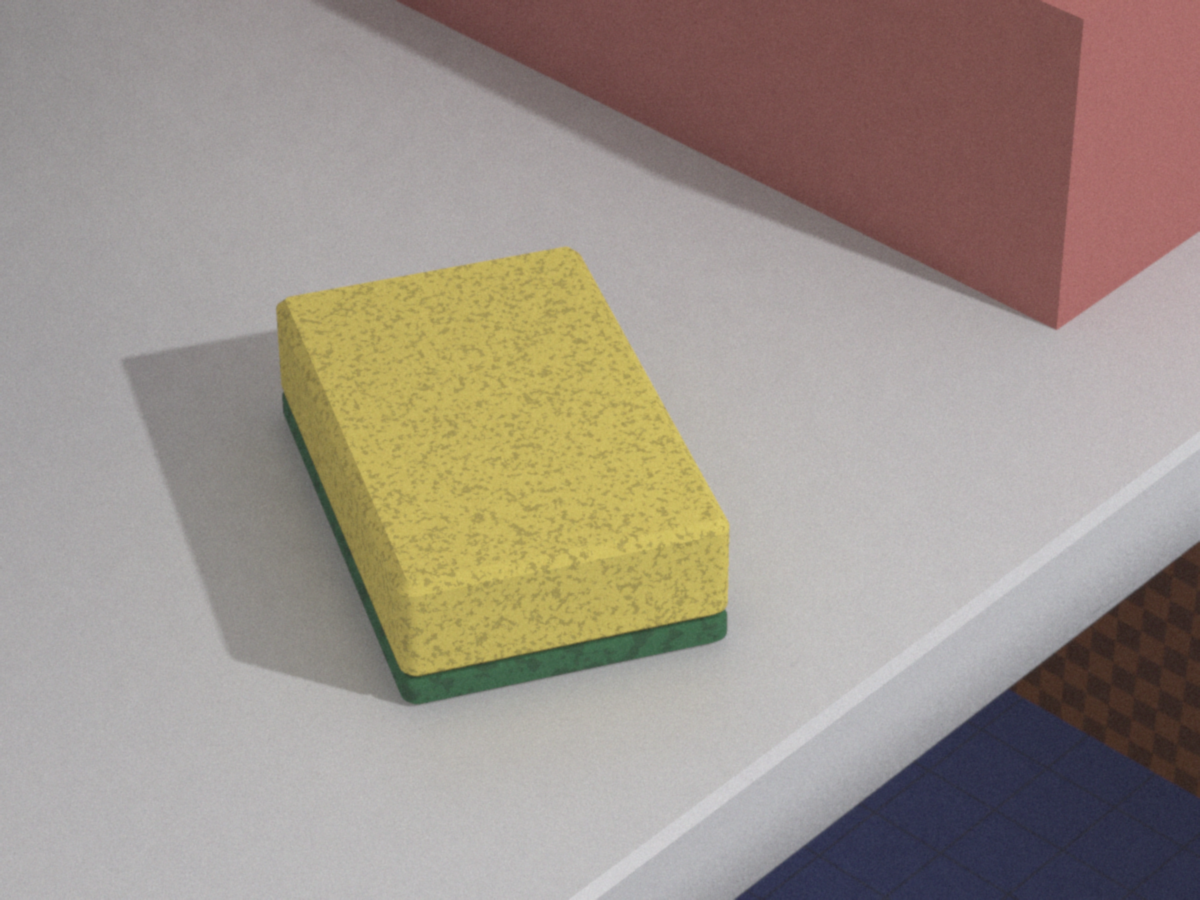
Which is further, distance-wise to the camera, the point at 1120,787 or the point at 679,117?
the point at 1120,787

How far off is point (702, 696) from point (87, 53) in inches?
10.46

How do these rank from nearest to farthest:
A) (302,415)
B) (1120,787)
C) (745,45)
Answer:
1. (302,415)
2. (745,45)
3. (1120,787)

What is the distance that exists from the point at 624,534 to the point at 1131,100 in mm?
158

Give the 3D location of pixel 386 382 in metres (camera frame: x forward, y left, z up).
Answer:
(0.713, 0.041, 0.013)

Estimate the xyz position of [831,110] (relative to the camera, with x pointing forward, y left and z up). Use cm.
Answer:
(79.3, -4.9, 7.2)

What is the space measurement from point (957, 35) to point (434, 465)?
0.15 meters

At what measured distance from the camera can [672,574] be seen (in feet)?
2.23

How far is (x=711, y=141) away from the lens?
0.82 meters

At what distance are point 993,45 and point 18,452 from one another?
0.21 meters

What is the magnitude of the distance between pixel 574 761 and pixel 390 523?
0.181 ft

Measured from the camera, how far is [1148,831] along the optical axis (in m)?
1.68

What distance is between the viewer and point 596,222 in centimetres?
80.8

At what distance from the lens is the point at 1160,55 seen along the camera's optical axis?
0.76 metres

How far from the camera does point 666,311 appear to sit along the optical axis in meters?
0.78

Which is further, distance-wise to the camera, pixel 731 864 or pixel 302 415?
pixel 302 415

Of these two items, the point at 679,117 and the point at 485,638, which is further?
the point at 679,117

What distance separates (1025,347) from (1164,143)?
0.171ft

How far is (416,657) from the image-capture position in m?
0.67

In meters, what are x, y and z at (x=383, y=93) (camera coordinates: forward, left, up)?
(0.850, 0.050, 0.082)

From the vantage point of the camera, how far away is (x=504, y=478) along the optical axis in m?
0.69

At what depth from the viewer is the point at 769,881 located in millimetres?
1650

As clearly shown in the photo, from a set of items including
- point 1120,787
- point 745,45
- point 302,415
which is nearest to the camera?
point 302,415
